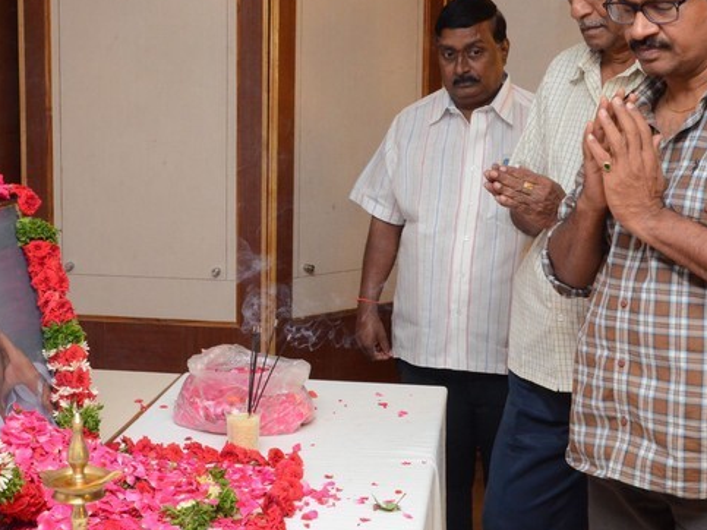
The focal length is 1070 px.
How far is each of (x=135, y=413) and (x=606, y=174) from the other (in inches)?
47.9

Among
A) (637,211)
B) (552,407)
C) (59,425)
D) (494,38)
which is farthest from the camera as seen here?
(494,38)

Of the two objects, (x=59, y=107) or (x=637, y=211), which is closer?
(x=637, y=211)

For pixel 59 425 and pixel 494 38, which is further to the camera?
pixel 494 38

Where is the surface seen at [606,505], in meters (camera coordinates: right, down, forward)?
(0.46, 0.44, 2.00)

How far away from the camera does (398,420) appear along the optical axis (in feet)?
7.86

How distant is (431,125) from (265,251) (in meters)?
0.88

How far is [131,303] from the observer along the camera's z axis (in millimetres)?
3946

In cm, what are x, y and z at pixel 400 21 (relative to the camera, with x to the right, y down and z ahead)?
(18, -91, 401)

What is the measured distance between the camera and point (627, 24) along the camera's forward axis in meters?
1.80

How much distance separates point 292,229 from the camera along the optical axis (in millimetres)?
3886

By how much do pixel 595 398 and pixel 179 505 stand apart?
734 millimetres

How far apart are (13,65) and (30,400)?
2.34m

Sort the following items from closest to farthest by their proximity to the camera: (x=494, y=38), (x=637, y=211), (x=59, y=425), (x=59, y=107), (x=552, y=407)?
1. (x=637, y=211)
2. (x=59, y=425)
3. (x=552, y=407)
4. (x=494, y=38)
5. (x=59, y=107)

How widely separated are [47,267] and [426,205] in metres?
1.35

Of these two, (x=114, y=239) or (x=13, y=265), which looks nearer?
(x=13, y=265)

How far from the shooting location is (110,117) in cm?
388

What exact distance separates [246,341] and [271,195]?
1.79 feet

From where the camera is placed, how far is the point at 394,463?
2131 mm

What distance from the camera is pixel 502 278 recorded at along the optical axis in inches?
123

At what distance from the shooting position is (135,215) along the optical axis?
3913 millimetres

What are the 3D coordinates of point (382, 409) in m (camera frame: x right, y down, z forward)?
(0.07, 0.33, 2.49)

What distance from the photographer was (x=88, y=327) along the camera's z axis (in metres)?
3.97
